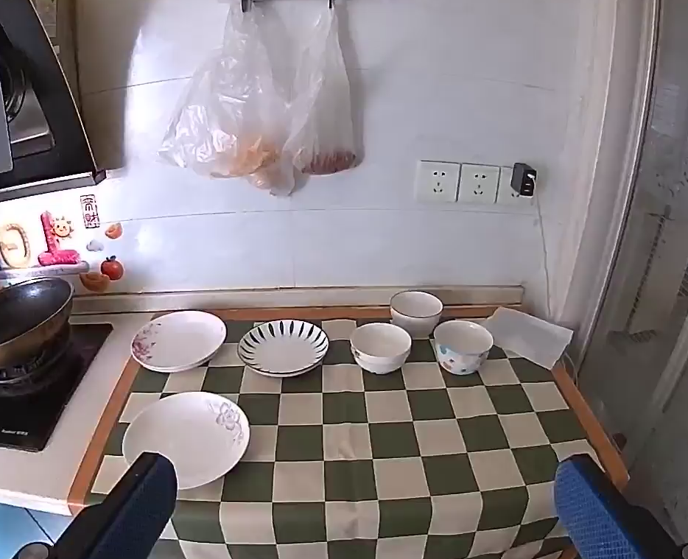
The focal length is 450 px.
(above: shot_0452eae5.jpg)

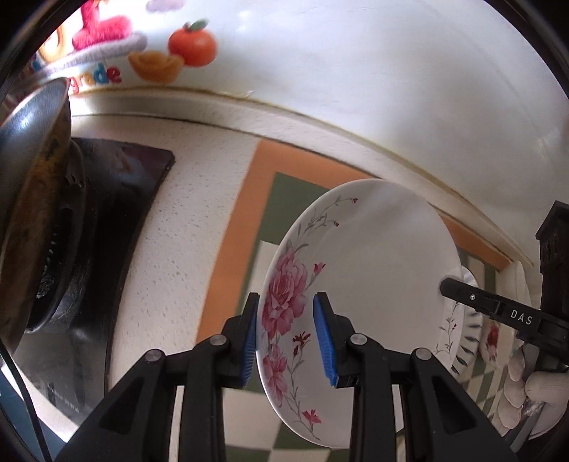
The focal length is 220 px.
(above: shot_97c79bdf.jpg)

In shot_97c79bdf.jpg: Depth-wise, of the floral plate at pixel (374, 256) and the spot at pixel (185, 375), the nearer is the spot at pixel (185, 375).
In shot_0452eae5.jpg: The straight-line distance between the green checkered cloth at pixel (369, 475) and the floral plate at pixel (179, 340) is 520 mm.
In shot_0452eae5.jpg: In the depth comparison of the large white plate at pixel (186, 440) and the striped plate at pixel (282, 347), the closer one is the large white plate.
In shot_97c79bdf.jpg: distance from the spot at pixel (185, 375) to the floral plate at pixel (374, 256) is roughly 146 mm
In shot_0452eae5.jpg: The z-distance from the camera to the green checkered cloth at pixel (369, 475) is 620 mm.
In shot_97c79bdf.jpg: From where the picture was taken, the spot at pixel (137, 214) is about 212 mm away.
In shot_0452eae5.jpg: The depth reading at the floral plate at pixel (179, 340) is 925 mm.
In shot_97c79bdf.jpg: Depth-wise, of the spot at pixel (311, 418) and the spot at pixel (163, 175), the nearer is the spot at pixel (311, 418).
